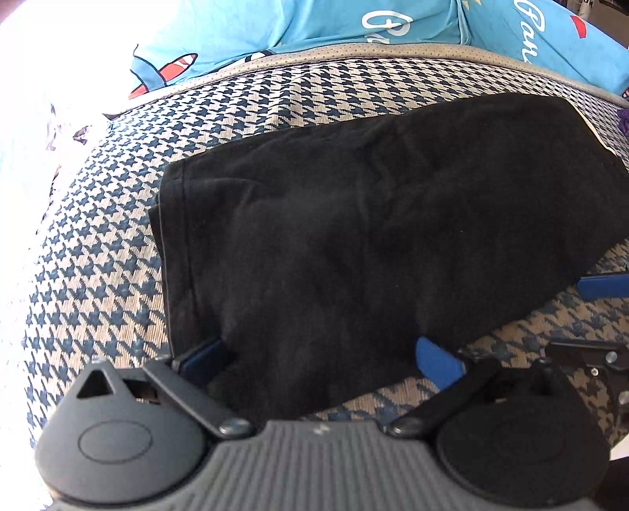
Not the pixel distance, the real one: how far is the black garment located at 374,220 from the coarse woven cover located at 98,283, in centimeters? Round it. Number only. 21
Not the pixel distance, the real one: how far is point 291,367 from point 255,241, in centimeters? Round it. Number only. 8
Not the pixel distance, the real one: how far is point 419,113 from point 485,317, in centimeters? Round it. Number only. 18
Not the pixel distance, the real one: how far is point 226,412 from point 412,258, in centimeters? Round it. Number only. 14
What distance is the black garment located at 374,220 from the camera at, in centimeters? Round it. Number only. 18
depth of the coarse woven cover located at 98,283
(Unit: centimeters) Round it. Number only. 18
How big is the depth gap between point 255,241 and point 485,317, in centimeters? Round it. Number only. 3
